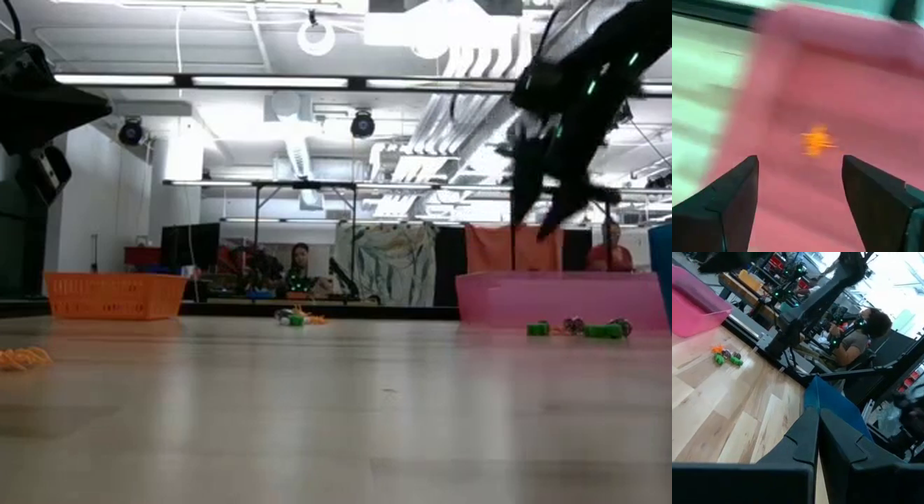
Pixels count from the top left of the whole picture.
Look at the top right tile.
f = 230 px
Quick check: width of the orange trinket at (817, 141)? 1.1 in
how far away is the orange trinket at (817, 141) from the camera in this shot 8.7 in
